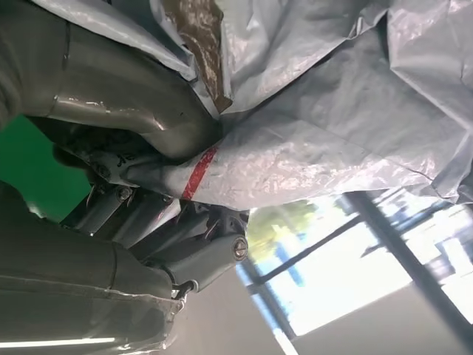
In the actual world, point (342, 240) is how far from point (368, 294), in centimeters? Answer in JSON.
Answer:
{"estimate_cm": 44}
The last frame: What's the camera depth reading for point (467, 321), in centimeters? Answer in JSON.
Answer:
{"estimate_cm": 220}
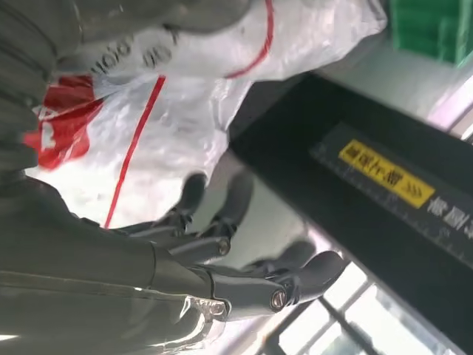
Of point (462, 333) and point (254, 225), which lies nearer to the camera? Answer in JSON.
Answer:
{"estimate": "point (462, 333)"}
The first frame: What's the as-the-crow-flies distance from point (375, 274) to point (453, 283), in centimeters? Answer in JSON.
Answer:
{"estimate_cm": 49}
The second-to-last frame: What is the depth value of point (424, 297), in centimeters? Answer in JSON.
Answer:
{"estimate_cm": 233}
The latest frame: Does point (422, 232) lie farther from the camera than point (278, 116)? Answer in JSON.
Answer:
{"estimate": false}
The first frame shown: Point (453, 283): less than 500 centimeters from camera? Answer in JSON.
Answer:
{"estimate": true}
